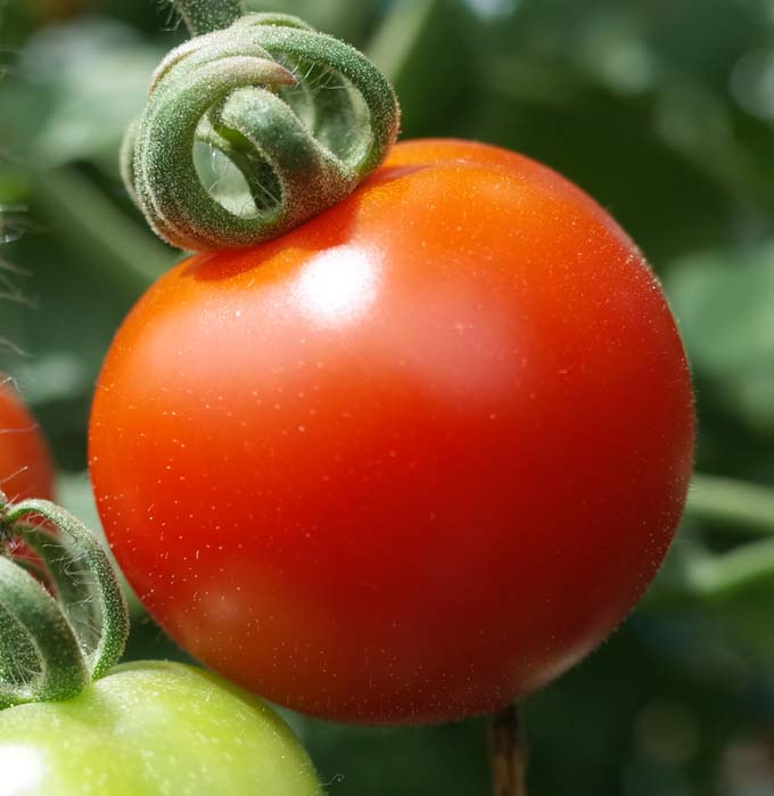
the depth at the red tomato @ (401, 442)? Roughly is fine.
Roughly 12 centimeters
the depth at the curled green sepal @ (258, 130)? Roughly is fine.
Roughly 13 centimeters
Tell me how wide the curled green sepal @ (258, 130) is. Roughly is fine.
Roughly 2 centimeters
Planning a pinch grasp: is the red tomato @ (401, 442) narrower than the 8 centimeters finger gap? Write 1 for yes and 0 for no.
1
